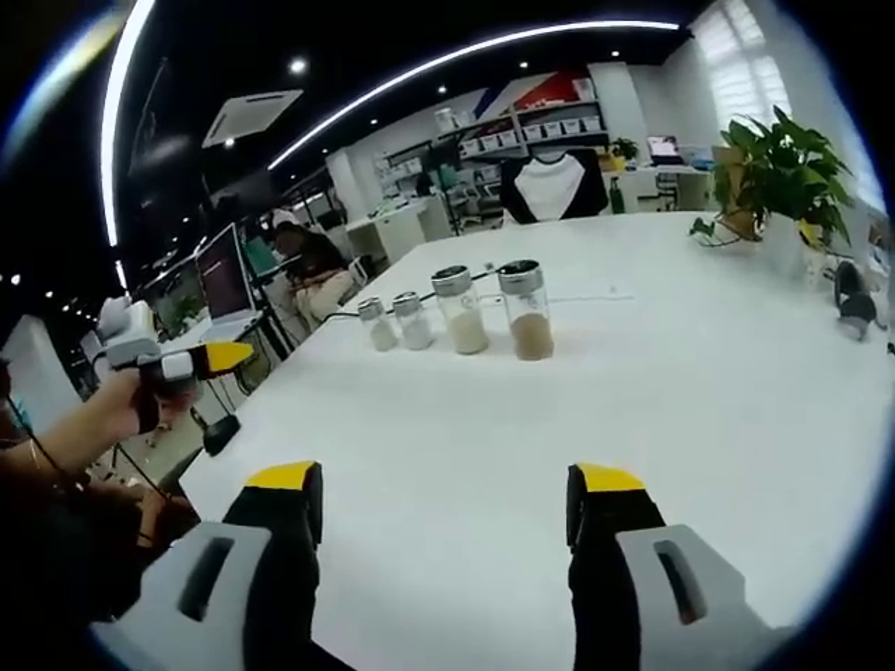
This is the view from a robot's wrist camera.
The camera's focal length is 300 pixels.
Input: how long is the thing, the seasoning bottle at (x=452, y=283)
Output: Around 12.8 cm long.
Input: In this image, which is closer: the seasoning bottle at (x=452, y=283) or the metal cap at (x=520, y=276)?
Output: Going with the metal cap.
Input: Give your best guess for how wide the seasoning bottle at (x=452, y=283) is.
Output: Somewhere near 5.3 cm.
